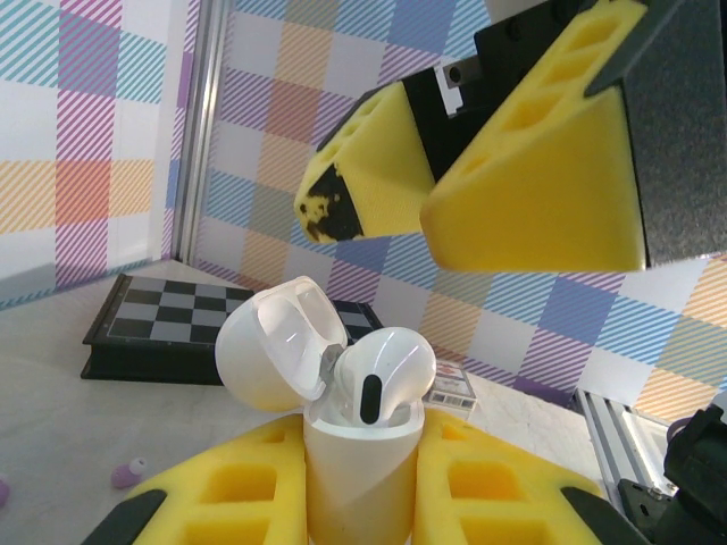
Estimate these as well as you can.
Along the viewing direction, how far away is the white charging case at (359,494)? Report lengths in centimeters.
7.0 cm

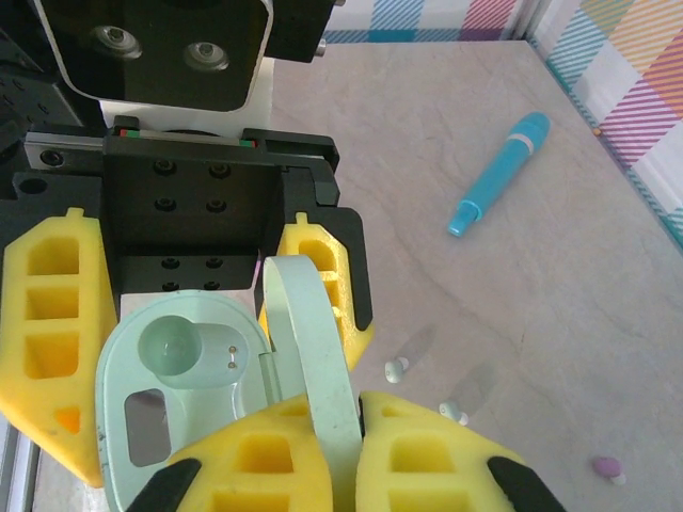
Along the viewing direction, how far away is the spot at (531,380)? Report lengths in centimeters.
40.9 cm

